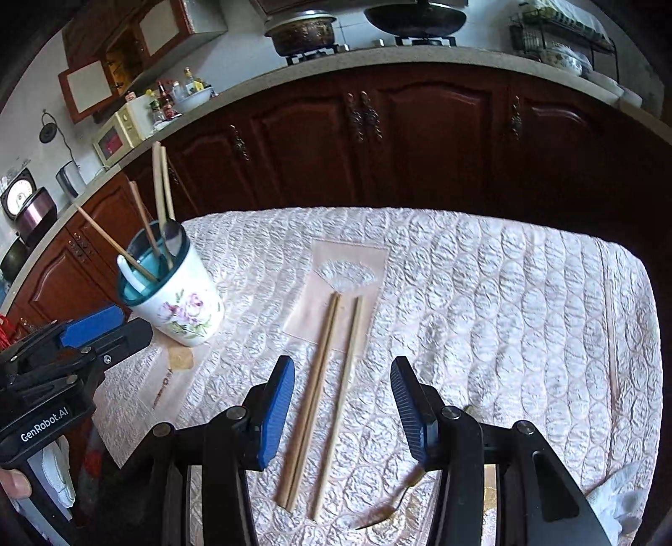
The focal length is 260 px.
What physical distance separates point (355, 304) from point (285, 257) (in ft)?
0.418

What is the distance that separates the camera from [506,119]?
45.5 cm

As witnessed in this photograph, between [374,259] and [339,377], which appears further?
[374,259]

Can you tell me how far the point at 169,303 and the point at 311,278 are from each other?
0.590ft

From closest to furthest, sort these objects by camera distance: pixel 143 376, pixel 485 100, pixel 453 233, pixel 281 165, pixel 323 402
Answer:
pixel 323 402 → pixel 453 233 → pixel 143 376 → pixel 485 100 → pixel 281 165

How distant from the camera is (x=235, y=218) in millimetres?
397

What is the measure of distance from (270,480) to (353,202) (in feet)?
2.681

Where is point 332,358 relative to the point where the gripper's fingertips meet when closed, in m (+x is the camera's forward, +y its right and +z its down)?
(0.133, -0.008, 0.025)

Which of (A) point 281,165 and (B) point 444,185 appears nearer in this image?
(B) point 444,185

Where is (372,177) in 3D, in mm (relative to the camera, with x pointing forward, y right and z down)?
(736, 105, -377)

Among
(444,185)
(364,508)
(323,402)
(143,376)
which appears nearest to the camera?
(364,508)

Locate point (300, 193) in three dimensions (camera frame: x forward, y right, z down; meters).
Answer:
(0.855, -0.134, -0.371)

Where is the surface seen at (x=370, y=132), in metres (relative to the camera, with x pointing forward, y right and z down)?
(0.619, 0.089, -0.469)

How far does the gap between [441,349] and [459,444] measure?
7.50 inches

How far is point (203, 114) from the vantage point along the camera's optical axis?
61.6cm

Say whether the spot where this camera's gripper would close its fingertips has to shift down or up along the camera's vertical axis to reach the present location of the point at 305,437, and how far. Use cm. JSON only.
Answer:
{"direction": "down", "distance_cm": 9.1}

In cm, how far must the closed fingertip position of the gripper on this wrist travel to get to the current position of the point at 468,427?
7.4

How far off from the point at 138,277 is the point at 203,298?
0.115m

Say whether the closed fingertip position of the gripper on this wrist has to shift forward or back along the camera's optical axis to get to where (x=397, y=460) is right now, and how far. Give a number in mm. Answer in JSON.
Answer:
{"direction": "forward", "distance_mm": 56}

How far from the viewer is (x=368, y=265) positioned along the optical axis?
308 mm

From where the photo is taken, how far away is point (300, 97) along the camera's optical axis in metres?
0.565

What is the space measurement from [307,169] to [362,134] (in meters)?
0.225

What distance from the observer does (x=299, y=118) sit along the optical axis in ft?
2.043

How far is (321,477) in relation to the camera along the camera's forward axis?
0.188m

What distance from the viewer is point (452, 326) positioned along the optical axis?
25.1cm

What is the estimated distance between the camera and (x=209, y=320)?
0.311 metres
